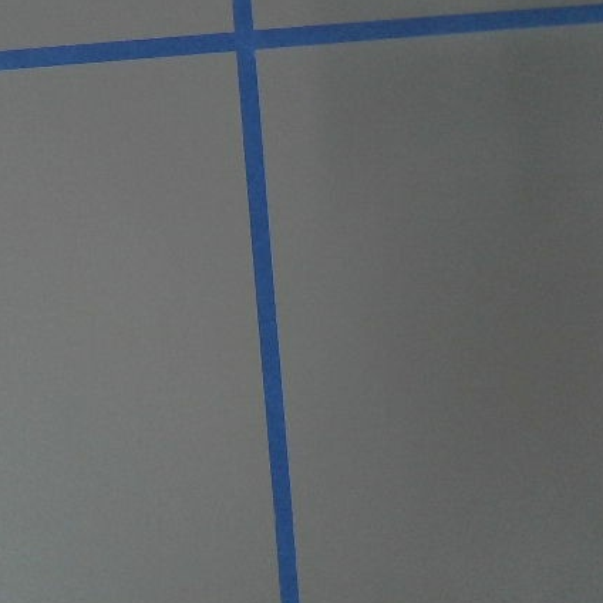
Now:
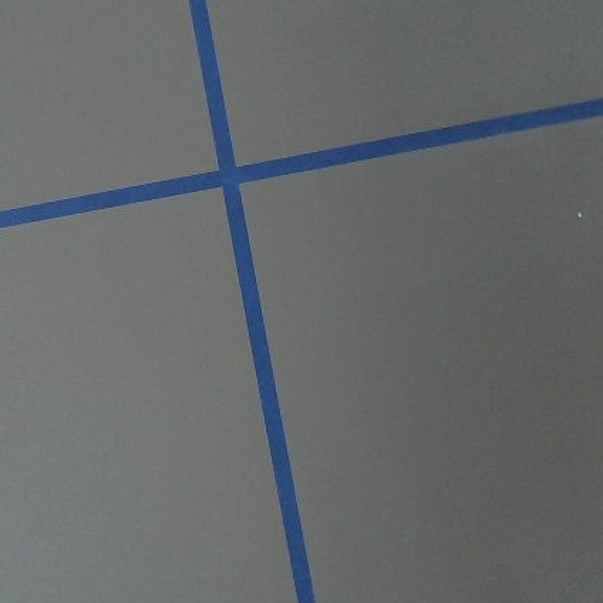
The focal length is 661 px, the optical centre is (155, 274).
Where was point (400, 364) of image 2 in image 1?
[405, 265]
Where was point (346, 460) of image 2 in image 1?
[338, 362]
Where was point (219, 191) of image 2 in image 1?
[232, 55]
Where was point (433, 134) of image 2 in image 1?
[465, 18]
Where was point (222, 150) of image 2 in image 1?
[239, 9]
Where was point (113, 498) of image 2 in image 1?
[82, 388]
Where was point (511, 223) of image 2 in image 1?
[534, 124]
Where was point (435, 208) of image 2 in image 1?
[460, 99]
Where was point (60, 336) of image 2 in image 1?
[37, 203]
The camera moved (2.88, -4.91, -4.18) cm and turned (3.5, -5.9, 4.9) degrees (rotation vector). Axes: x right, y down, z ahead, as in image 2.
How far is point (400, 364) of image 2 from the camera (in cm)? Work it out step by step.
Same point in image 1: (405, 265)
Lens distortion: small
Corrected for the turn = (405, 265) rotated by (-3.5, 5.9, -4.9) degrees = (486, 281)
Parallax in x = 486 - 400 = 86 px
Pixels from centre = 486 - 155 = 331 px
Depth = (focal length · move right - pixels from centre · move ahead) / parallax = (661 · 2.88 - 331 · (-4.18)) / 86 = (1903.68 - (-1383.58)) / 86 = 3287.26 / 86 = 38.2 cm
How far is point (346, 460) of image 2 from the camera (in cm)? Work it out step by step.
Same point in image 1: (338, 362)
Lens distortion: small
Corrected for the turn = (338, 362) rotated by (-3.5, 5.9, -4.9) degrees = (425, 388)
Parallax in x = 425 - 346 = 79 px
Pixels from centre = 425 - 155 = 270 px
Depth = (focal length · move right - pixels from centre · move ahead) / parallax = (661 · 2.88 - 270 · (-4.18)) / 79 = (1903.68 - (-1128.6)) / 79 = 3032.28 / 79 = 38.4 cm
